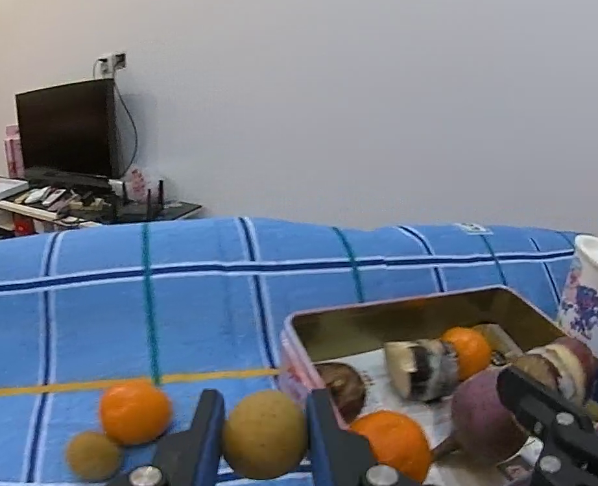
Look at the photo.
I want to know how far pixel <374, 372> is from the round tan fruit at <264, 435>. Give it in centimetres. ~17.8 cm
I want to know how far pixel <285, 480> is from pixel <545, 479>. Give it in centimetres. ~13.5 cm
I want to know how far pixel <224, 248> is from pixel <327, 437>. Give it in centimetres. ~22.4 cm
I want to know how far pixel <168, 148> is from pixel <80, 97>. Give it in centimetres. ~49.4 cm
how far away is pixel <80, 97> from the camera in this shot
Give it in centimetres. ~147.4 cm
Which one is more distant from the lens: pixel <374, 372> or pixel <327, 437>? Pixel <374, 372>
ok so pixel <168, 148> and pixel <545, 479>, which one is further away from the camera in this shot Pixel <168, 148>
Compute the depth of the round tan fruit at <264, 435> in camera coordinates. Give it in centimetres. ~9.6 cm
